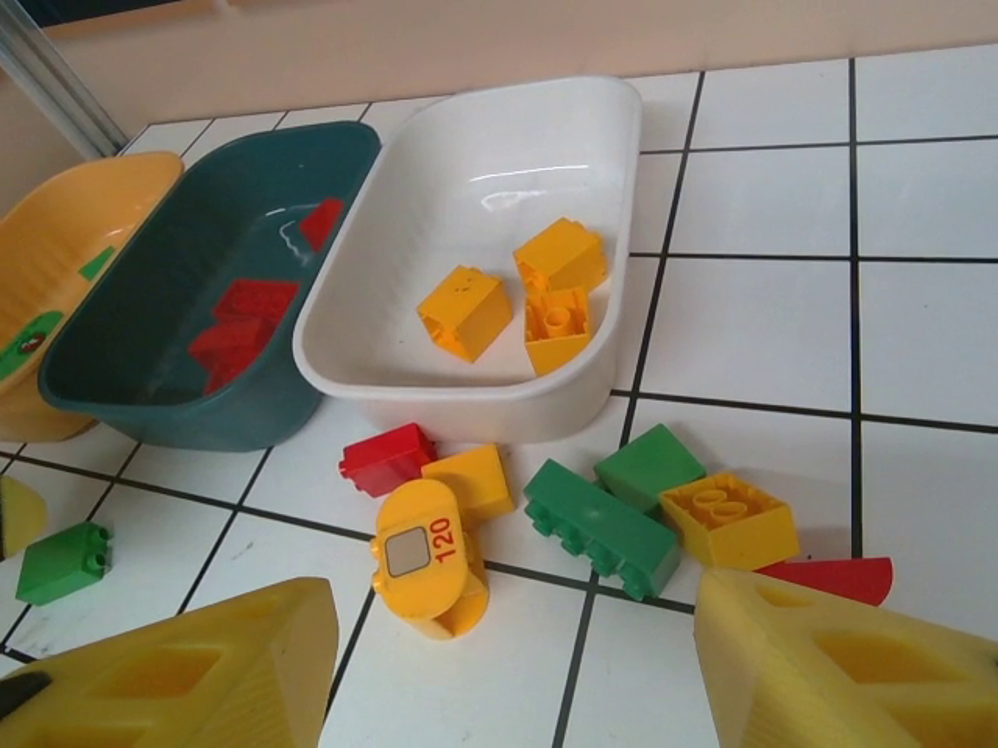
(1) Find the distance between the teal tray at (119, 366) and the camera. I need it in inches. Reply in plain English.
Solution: The teal tray at (119, 366) is at a depth of 15.4 inches.
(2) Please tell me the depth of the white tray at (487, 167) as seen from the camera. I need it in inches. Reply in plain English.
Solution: The depth at the white tray at (487, 167) is 17.2 inches.
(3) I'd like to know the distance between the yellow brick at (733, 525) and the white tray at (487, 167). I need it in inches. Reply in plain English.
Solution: distance from the yellow brick at (733, 525) to the white tray at (487, 167) is roughly 12.3 inches
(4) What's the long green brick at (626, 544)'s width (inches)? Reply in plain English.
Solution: The width across the long green brick at (626, 544) works out to 1.0 inches.
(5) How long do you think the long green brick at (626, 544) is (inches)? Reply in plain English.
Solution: Along its longest axis, the long green brick at (626, 544) measures 2.6 inches.
